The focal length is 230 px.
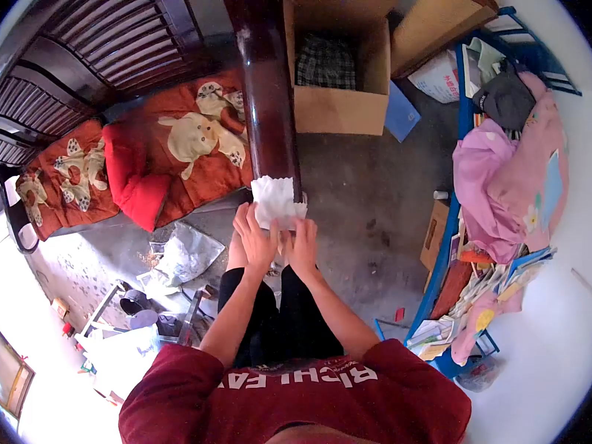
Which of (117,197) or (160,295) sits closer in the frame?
(117,197)

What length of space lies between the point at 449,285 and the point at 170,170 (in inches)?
48.82

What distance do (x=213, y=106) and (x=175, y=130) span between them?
14.8 cm

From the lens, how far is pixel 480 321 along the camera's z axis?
725 mm

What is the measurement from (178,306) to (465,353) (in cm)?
179.1

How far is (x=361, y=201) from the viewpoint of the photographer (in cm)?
118.1

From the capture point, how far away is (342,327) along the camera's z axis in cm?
45.3

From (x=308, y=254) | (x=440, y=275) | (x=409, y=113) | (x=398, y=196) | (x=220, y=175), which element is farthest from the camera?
(x=398, y=196)

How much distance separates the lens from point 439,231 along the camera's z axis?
3.965 ft

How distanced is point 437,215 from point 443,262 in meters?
0.484

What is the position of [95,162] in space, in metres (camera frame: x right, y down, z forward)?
(-0.751, -0.222, 0.577)

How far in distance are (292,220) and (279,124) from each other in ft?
0.793

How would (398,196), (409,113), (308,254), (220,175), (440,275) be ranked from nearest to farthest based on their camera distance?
1. (308,254)
2. (220,175)
3. (440,275)
4. (409,113)
5. (398,196)

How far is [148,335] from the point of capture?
82.5 centimetres

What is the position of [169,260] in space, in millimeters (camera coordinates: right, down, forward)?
(-681, 212, 1077)

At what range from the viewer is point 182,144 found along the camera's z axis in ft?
2.083

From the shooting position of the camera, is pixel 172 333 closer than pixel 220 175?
No

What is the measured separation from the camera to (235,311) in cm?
41.3

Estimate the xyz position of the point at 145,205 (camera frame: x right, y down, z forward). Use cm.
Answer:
(-50.5, -5.5, 64.2)

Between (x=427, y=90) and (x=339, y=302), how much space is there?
1025mm

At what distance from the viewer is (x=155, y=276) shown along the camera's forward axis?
1.101m

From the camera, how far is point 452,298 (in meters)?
0.884
